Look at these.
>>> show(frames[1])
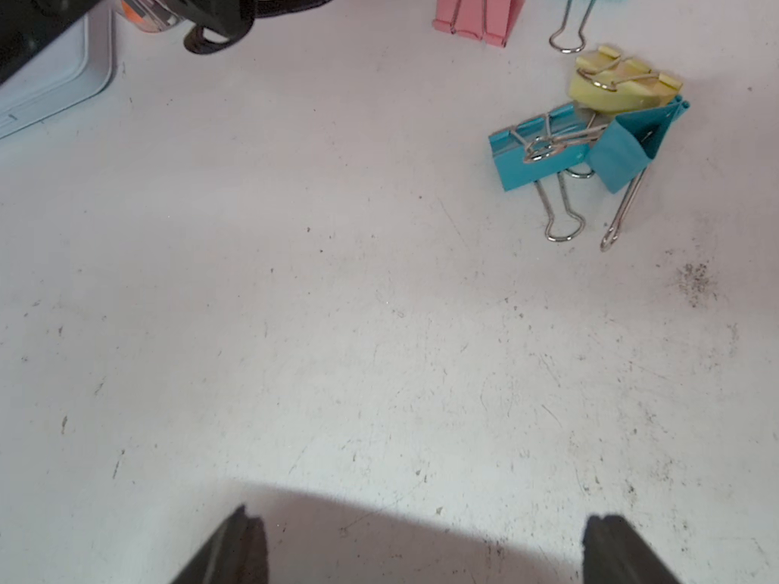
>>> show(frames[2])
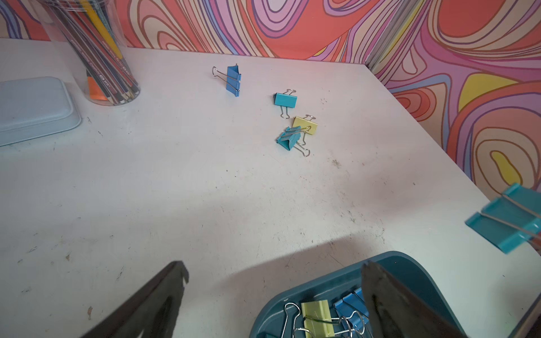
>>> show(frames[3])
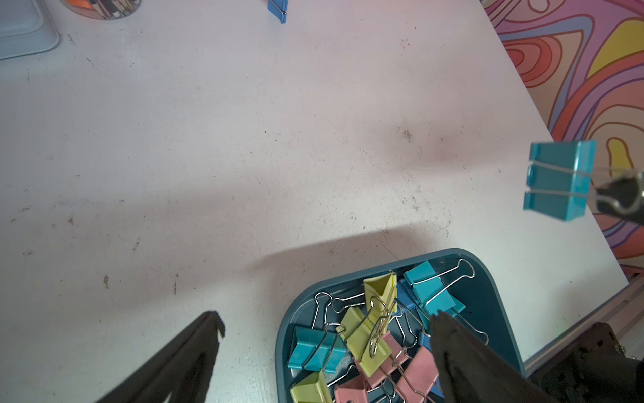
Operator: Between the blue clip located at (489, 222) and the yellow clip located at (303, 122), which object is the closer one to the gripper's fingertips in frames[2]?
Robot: blue clip
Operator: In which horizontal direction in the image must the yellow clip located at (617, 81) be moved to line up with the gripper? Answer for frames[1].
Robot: left
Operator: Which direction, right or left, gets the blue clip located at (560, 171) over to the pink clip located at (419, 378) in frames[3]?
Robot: left
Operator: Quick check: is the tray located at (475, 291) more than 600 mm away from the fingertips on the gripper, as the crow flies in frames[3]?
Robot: No
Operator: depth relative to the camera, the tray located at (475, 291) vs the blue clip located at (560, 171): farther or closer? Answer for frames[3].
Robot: farther
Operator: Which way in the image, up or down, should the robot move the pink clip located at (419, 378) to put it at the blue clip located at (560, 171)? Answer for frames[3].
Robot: up
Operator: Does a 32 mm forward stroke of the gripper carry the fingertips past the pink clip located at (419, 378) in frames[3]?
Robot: No
